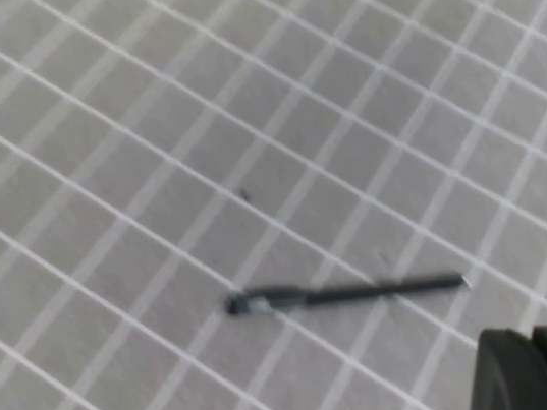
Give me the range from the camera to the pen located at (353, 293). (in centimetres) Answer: around 35.2 centimetres
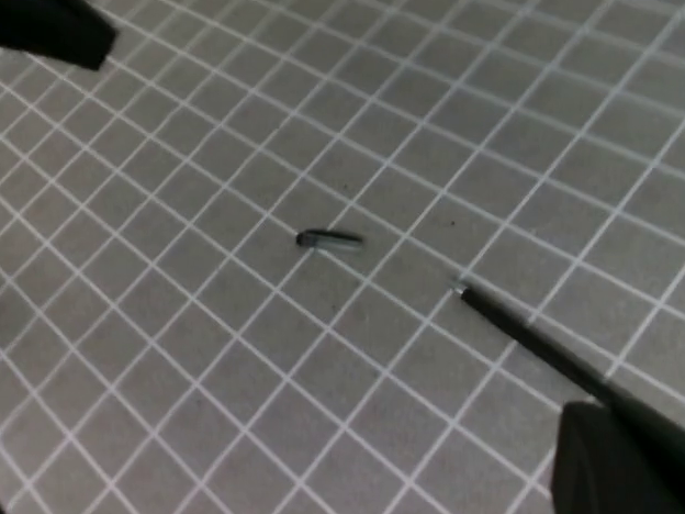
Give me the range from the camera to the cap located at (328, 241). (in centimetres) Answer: around 40.0 centimetres
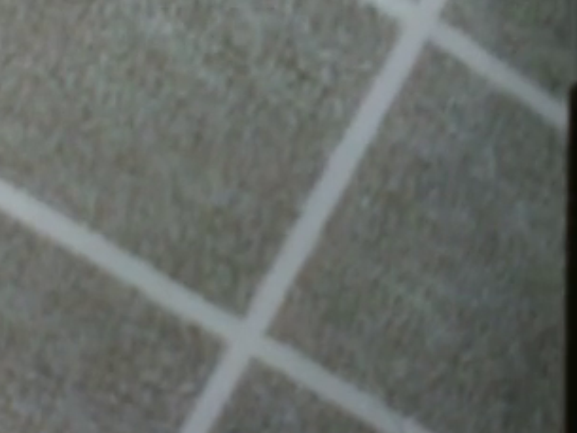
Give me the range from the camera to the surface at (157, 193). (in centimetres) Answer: around 11.2 centimetres
